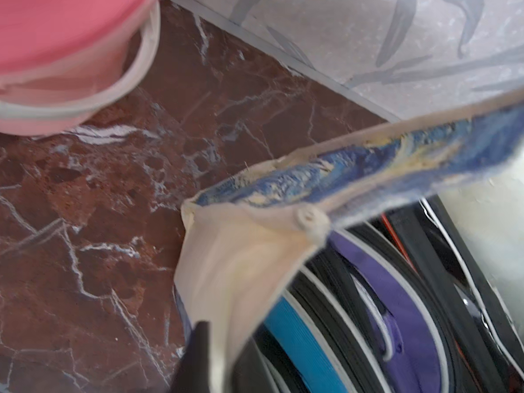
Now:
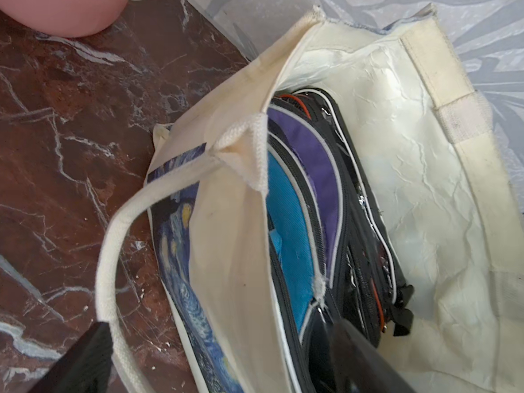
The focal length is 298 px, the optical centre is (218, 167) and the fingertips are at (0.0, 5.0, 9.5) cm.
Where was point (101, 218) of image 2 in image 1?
[134, 332]
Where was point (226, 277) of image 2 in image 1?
out of view
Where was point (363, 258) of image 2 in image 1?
out of view
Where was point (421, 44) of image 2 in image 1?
out of view
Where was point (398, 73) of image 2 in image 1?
out of view
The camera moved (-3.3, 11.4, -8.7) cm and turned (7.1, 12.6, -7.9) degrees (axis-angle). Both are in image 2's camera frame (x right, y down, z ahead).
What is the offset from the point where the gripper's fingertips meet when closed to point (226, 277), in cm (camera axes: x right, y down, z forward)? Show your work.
In image 1: out of view, so can't triangulate
Depth by eye: about 15.1 cm
Right of the camera: about 0.4 cm
Down from the camera: about 5.2 cm
From the fingertips = (right, down, depth) - fingertips = (0.4, 5.2, 15.1) - (0.0, 5.0, 9.5) = (0.4, 0.2, 5.6) cm
Between the fingers? no
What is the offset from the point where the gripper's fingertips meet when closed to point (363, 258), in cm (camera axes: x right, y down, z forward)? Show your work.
In image 1: out of view, so can't triangulate
Depth by eye: about 29.8 cm
Right of the camera: about 14.6 cm
Down from the camera: about 8.5 cm
From the fingertips = (right, down, depth) - fingertips = (14.6, 8.5, 29.8) - (0.0, 5.0, 9.5) = (14.6, 3.5, 20.3) cm
Between the fingers? no
